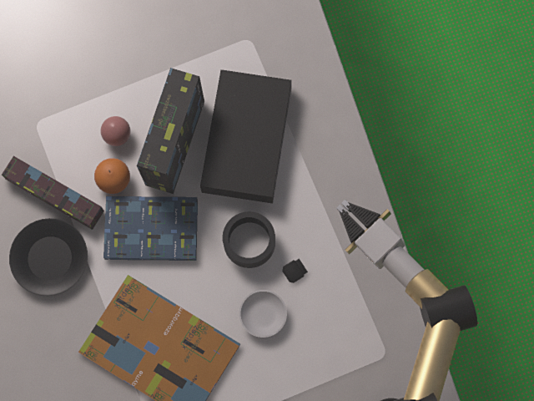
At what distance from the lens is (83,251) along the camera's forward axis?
2279 mm

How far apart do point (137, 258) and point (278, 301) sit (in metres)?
0.273

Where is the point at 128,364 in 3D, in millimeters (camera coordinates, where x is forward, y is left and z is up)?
(2234, 253, -299)

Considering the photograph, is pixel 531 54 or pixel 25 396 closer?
pixel 25 396

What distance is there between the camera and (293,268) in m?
2.275

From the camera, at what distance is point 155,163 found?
2.177 m

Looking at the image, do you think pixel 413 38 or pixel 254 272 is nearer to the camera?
pixel 254 272

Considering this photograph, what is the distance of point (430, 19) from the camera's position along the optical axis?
10.284 ft

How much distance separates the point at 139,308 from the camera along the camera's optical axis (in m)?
2.257

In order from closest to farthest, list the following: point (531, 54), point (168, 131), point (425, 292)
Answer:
point (425, 292), point (168, 131), point (531, 54)

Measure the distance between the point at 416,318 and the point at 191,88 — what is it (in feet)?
1.934

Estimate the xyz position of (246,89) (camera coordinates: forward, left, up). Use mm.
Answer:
(2309, 39, 208)

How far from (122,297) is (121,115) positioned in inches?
13.95

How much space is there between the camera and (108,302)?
227.2cm

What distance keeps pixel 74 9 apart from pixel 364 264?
75.5 cm

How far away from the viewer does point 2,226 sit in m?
2.308

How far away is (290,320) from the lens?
2261mm

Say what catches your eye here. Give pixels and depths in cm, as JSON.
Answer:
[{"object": "plug", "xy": [294, 271], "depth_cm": 227.4}, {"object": "box", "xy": [171, 130], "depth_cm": 219.0}]
